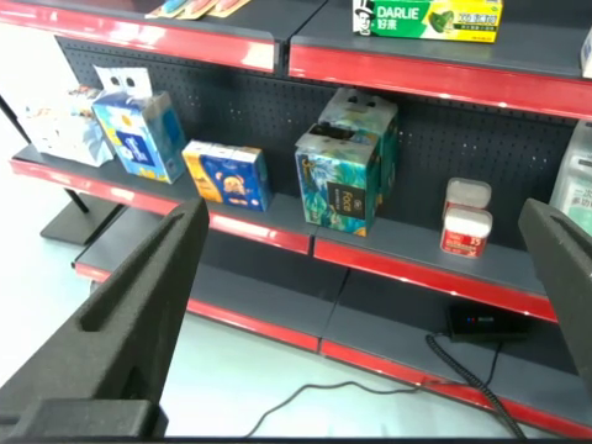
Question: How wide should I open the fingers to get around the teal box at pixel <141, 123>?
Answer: 0.156 metres

